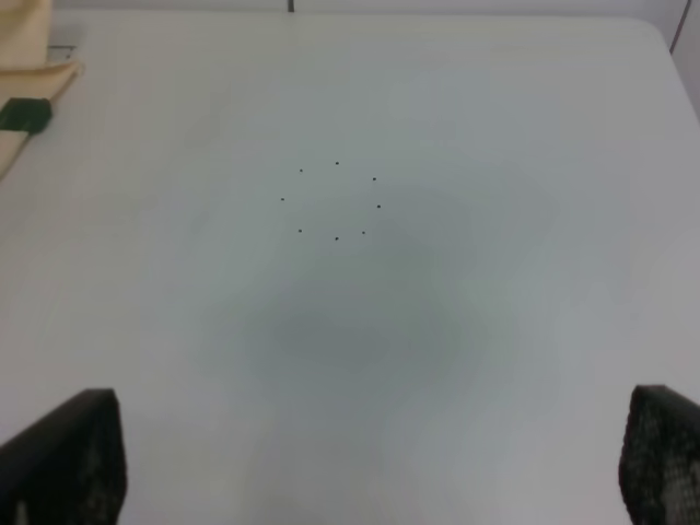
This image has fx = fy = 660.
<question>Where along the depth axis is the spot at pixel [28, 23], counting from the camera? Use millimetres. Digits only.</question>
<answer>593</answer>
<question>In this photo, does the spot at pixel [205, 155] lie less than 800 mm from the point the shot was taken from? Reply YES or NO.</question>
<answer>YES.</answer>
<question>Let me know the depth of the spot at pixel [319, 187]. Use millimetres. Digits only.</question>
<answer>512</answer>
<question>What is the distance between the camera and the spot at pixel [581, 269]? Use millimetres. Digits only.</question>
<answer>458</answer>
